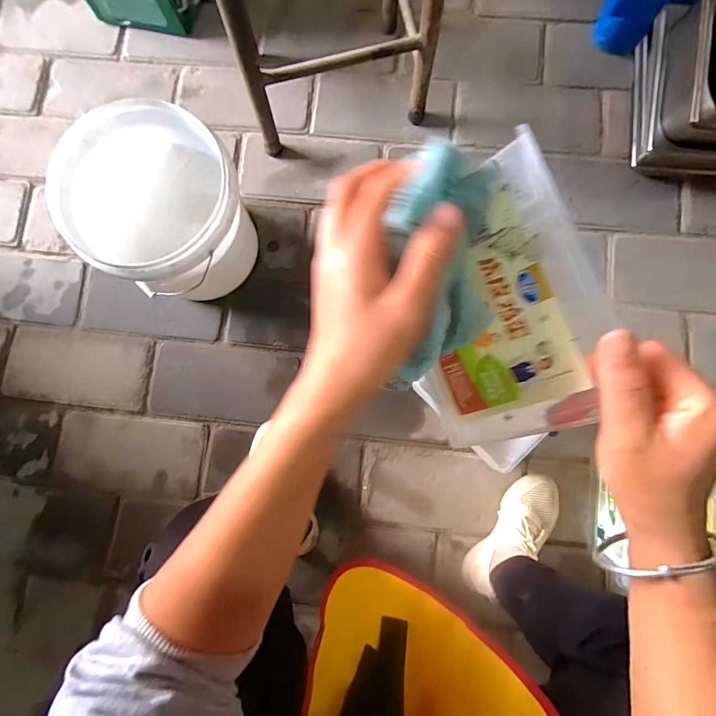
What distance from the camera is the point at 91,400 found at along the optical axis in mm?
786

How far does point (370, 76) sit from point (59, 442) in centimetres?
98.9

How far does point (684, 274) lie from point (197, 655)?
39.06 inches

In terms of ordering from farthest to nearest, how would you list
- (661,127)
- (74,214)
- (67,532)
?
1. (67,532)
2. (661,127)
3. (74,214)

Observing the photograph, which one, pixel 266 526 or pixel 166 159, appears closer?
pixel 266 526

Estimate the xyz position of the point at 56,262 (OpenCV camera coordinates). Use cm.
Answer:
(-64.0, -20.2, 85.1)

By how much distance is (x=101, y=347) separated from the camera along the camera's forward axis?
81.7 cm

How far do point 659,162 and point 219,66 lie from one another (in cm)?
92.8

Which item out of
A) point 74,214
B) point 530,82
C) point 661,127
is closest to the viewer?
point 74,214

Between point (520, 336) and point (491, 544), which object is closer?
point (520, 336)

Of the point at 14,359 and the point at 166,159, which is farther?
the point at 14,359

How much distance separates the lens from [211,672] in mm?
220

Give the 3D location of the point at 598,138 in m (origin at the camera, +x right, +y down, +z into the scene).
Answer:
(0.488, -0.446, 0.817)

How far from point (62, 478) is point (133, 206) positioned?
54.4 centimetres

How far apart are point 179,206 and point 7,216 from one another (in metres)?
0.477

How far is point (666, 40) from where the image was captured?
0.689 m

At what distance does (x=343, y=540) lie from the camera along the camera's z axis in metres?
0.743

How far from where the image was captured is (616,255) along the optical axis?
0.795 m

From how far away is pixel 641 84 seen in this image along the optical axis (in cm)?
74.4

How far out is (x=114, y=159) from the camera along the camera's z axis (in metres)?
0.625

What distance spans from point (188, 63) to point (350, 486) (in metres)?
0.974

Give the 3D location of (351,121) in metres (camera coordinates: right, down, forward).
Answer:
(-0.014, -0.504, 0.855)

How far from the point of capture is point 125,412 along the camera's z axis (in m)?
0.792
